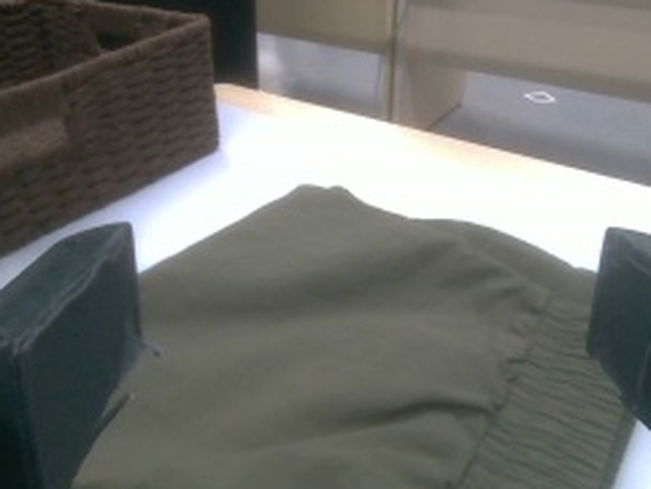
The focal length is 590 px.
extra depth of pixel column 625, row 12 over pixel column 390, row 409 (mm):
1197
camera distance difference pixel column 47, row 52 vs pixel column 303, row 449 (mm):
389
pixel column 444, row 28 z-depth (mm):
1773
